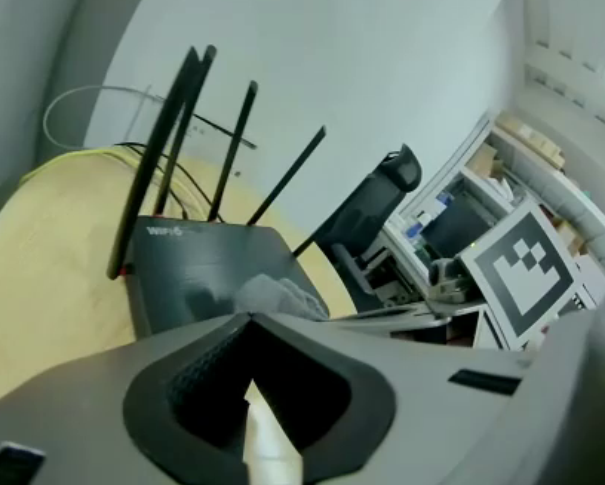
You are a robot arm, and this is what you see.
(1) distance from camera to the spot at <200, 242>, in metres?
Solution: 0.245 metres
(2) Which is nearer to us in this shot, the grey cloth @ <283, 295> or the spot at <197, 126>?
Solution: the grey cloth @ <283, 295>
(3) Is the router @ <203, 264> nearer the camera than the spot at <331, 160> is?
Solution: yep
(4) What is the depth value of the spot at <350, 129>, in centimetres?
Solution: 68.0 centimetres
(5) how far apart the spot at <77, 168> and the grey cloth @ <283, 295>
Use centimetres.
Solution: 32.1 centimetres
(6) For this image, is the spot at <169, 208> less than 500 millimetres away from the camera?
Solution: yep
